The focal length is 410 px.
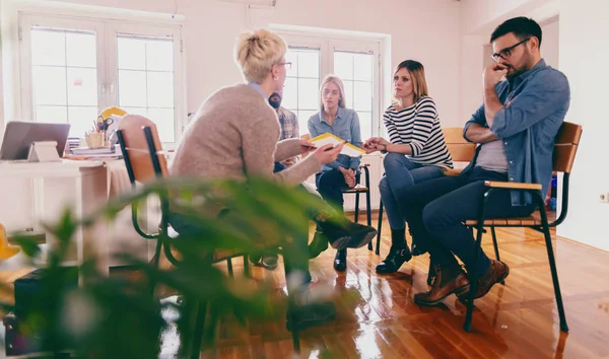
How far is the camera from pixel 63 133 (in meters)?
1.94

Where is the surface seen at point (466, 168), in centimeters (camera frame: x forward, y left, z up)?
(196, -77, 5)

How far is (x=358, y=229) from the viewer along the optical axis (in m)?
1.07

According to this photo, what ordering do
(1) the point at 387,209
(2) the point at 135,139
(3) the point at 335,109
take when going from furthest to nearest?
(3) the point at 335,109 → (1) the point at 387,209 → (2) the point at 135,139

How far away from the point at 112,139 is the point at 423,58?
3.70m

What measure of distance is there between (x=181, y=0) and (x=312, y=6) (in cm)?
134

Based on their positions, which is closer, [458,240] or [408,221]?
[458,240]

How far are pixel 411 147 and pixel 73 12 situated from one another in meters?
3.37

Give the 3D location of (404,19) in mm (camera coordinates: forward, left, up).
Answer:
(4695, -1148, 1835)

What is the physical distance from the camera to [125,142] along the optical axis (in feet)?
5.10

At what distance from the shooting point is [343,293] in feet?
0.83

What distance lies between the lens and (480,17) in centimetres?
454

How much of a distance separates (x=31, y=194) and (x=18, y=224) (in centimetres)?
395

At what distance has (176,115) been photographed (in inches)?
163

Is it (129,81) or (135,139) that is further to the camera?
(129,81)

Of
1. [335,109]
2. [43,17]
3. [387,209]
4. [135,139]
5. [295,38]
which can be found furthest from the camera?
[295,38]

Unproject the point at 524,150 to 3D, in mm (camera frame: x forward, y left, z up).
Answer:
(1686, -905, 119)

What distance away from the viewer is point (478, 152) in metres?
1.92

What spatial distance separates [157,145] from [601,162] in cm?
329

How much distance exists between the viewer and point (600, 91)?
3.12 meters

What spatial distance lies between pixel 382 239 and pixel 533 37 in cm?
210

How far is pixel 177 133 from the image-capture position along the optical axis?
413 cm

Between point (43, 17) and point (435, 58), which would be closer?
point (43, 17)
